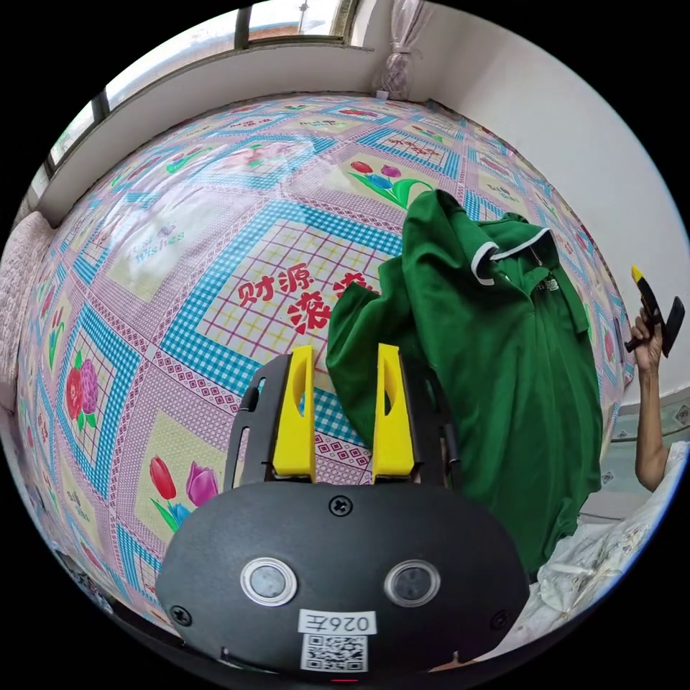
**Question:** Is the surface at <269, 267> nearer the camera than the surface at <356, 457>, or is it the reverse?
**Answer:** The surface at <356, 457>

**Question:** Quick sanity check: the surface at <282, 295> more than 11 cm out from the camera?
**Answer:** Yes

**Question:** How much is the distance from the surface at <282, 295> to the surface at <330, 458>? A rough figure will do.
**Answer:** 18 cm

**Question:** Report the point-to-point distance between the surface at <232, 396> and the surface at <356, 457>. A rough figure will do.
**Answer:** 14 cm

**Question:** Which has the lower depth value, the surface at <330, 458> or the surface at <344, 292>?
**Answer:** The surface at <330, 458>

